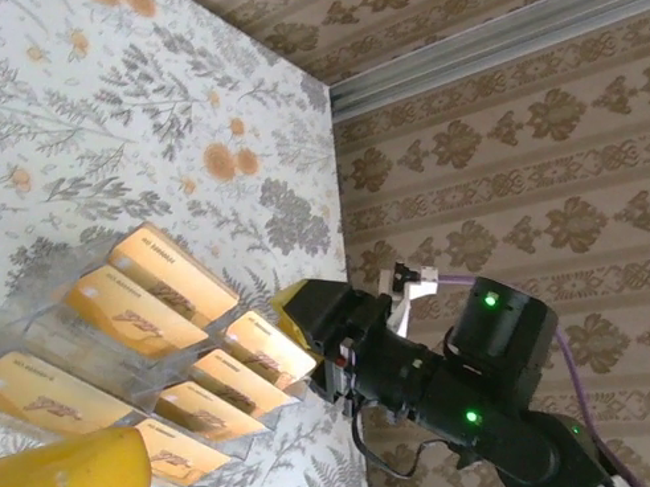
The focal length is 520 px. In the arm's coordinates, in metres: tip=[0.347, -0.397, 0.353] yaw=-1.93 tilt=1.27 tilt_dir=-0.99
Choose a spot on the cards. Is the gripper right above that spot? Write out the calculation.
Cards: at (139, 324)
Spot straight below the gripper: left of the picture
Offset right in the picture: about 0.114 m
Offset up in the picture: about 0.094 m
Picture right, in the arm's axes = (cos(yaw), sin(yaw)) = (cos(-1.93), sin(-1.93)) = (-0.352, -0.936)
Picture up, in the arm's axes = (-sin(yaw), cos(yaw)) = (0.936, -0.352)
Move = offset right * picture right + offset up * picture up = 0.114 * (-0.352, -0.936) + 0.094 * (0.936, -0.352) = (0.048, -0.140) m
Goal = tip + move = (0.347, -0.397) + (0.048, -0.140) = (0.395, -0.537) m
Length of the move = sqrt(0.048^2 + (-0.140)^2) = 0.148 m
Lined up (within 0.02 m)? 0.148 >= 0.02, so no
